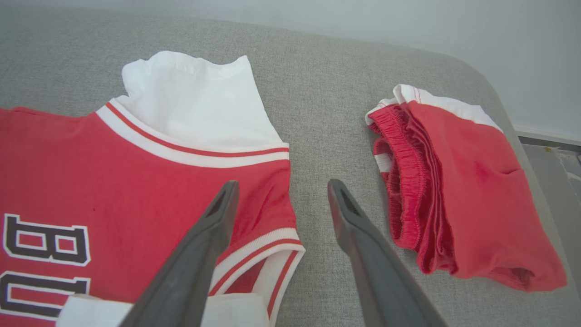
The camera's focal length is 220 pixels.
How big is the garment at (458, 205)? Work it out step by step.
Real size ≈ 15.5 cm
Edge pixels: (408, 85), (488, 277)
Size in the image = sqrt((488 - 408)^2 + (277 - 85)^2) = 208 px
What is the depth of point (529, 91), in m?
0.490
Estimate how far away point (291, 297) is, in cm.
15.3
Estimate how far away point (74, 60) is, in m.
0.202
